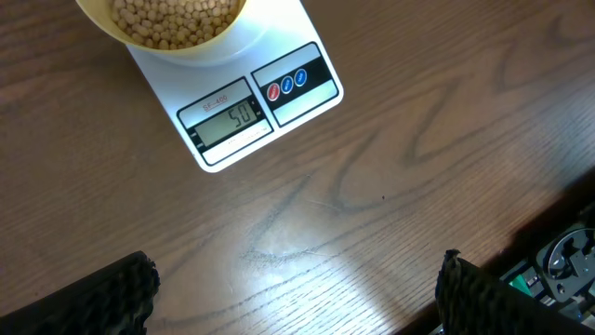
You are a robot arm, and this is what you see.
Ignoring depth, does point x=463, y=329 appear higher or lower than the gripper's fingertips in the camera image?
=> lower
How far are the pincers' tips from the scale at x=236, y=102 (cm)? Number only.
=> 20.3
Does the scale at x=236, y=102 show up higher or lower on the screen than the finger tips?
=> higher
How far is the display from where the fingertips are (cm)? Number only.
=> 19.8
